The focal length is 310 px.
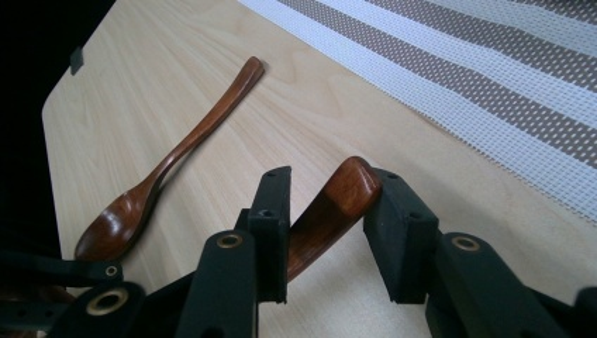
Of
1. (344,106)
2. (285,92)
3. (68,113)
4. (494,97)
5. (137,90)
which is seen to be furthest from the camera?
(68,113)

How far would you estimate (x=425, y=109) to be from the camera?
0.13 meters

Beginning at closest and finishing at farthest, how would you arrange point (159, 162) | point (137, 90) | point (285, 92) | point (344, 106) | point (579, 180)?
point (579, 180) → point (344, 106) → point (285, 92) → point (159, 162) → point (137, 90)

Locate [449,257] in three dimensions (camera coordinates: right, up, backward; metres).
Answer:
(0.031, -0.018, -0.062)

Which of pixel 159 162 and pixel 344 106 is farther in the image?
pixel 159 162

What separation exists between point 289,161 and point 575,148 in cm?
11.6

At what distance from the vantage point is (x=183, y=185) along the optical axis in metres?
0.20

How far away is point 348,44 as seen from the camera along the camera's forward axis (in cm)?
16.8

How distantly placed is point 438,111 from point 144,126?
0.739 ft

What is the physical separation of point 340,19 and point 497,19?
8.1 centimetres

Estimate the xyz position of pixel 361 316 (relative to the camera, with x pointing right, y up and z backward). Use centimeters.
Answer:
(2.5, -5.9, -12.1)

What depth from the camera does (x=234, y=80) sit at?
7.95 inches

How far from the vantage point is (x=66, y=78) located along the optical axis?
0.39 meters

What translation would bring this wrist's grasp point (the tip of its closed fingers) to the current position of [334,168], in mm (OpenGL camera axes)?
(9, 7, -36)

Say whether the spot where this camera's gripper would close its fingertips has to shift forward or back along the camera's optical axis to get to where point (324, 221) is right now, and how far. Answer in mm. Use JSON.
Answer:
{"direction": "back", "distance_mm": 21}

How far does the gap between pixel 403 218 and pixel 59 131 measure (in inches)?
16.12

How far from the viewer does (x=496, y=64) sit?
0.12 meters

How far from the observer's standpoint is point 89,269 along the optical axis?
15.4cm

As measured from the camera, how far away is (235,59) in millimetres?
217

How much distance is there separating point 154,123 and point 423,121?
206mm

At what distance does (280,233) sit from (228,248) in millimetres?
13

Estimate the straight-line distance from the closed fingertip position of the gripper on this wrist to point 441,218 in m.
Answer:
0.05

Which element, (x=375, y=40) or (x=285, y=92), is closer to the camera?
(x=375, y=40)

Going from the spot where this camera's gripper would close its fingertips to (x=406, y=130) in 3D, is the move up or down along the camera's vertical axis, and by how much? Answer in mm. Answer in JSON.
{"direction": "up", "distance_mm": 24}

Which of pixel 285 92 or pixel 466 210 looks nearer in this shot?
pixel 466 210

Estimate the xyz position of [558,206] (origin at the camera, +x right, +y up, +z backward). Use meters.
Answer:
(0.086, -0.012, -0.100)

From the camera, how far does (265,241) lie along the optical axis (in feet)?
0.24
